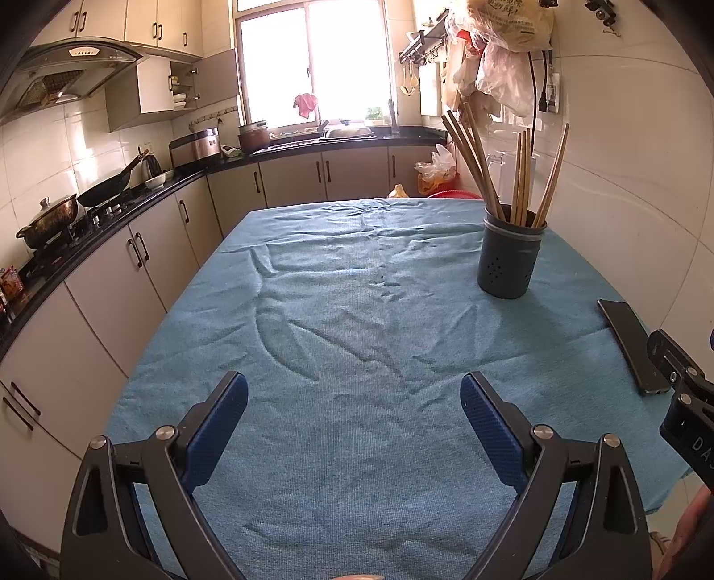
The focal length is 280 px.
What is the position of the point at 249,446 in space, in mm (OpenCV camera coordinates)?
(-84, 119, 184)

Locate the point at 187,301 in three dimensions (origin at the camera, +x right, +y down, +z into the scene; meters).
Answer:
(-0.243, 0.006, 0.346)

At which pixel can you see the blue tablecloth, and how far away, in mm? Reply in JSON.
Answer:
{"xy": [357, 312], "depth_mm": 311}

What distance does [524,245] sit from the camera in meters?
0.264

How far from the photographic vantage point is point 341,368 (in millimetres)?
250

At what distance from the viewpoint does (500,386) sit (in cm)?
21.5

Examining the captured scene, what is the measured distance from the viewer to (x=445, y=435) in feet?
0.609

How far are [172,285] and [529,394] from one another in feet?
4.506

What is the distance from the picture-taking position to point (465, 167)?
3.721ft

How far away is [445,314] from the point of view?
0.981ft

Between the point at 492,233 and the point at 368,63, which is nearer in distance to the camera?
the point at 492,233

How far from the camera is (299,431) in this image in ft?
0.649

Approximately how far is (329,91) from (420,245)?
186.3 cm

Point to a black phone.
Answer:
[632,350]

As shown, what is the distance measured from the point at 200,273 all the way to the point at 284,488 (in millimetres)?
374

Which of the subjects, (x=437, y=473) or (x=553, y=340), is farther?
(x=553, y=340)

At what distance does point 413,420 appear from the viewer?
200 mm

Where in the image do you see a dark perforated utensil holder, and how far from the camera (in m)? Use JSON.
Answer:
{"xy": [511, 257], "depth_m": 0.279}

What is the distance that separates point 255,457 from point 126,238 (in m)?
1.070

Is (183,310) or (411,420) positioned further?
(183,310)

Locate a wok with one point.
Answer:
[112,188]
